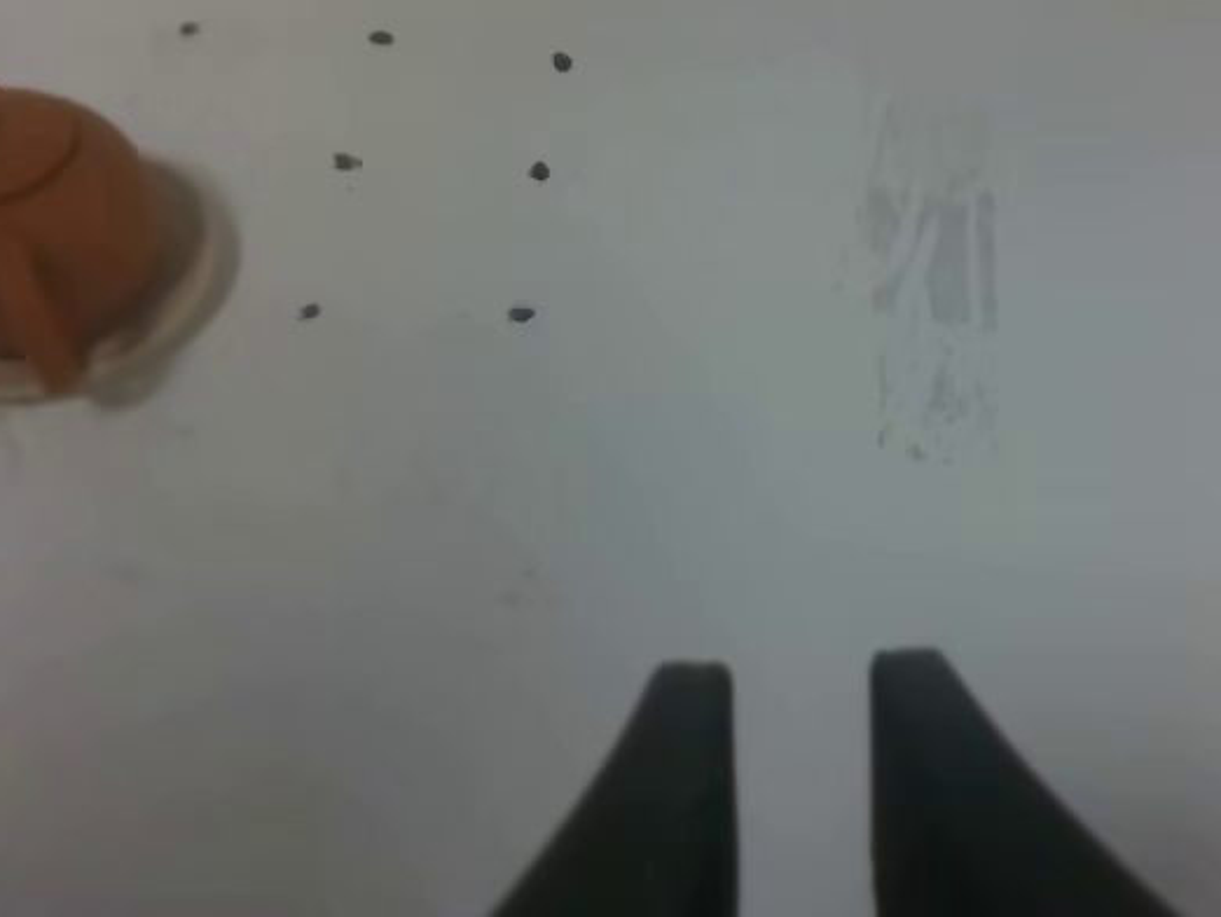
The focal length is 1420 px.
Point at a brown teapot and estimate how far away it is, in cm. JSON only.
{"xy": [73, 214], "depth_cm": 42.4}
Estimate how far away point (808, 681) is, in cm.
39.3
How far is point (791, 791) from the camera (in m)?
0.373
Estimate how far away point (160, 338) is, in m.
0.461
